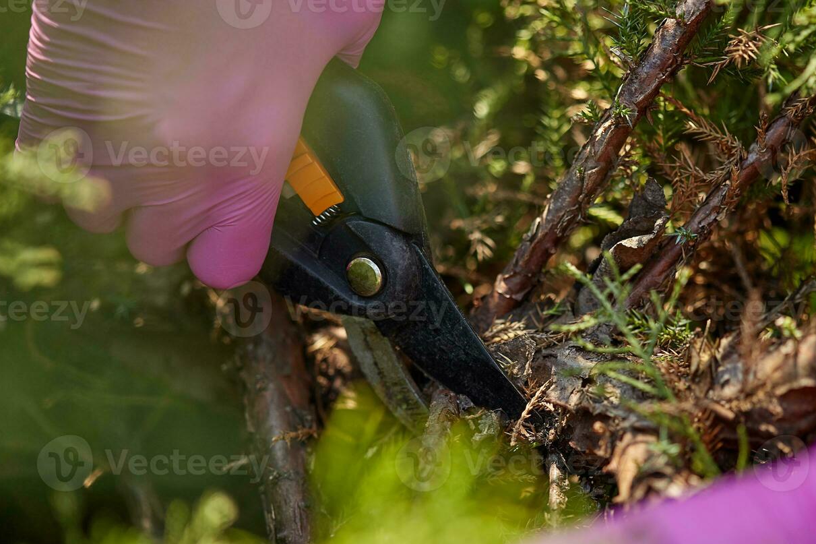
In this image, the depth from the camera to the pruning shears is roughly 24.2 centimetres.
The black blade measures 1.8 centimetres across.
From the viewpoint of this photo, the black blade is 24.8 centimetres away.
